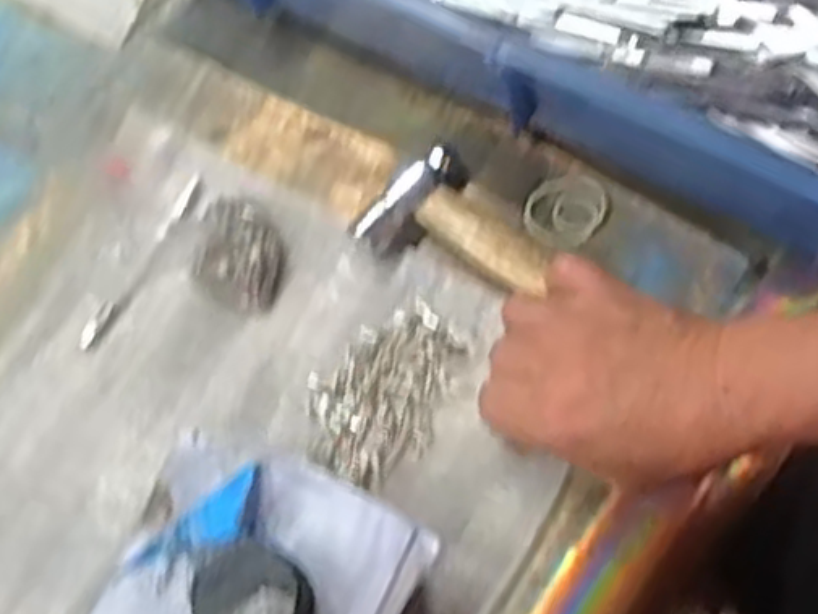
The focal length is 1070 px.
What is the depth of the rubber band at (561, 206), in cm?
49.1
